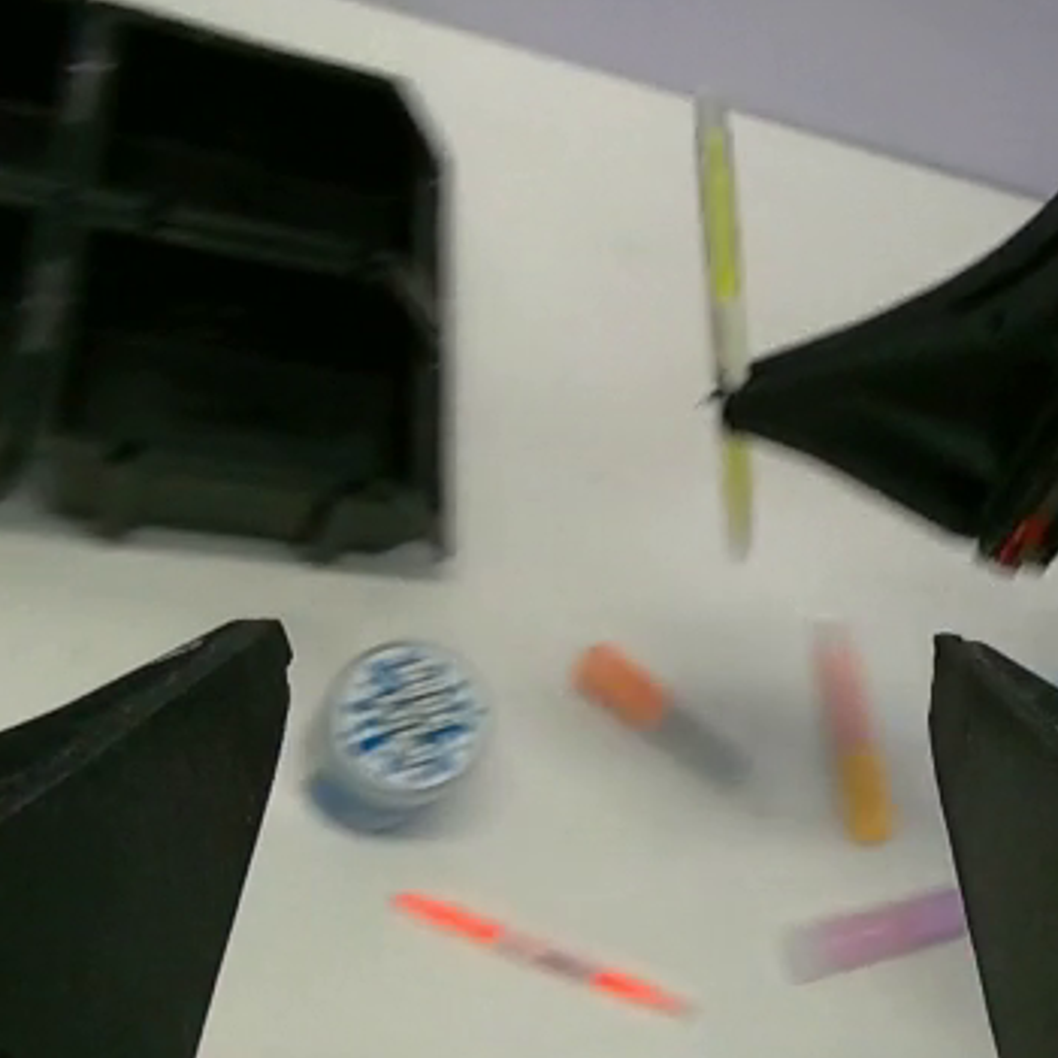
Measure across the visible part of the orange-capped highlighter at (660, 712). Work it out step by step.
Physical span ≈ 10.5 cm
Endpoints: (580, 657), (747, 772)
Span in the image = √((747 − 580)² + (772 − 657)²) = 203 px
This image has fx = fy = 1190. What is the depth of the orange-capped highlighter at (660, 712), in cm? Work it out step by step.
Depth = focal length × physical span ÷ span in the image = 1190 × 10.5 ÷ 203 = 61.6 cm
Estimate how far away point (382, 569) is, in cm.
56.5
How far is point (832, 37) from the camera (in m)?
0.787
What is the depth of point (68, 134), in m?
0.499
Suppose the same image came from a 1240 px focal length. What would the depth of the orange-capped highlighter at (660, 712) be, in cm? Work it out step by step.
Depth = focal length × physical span ÷ span in the image = 1240 × 10.5 ÷ 203 = 64.1 cm
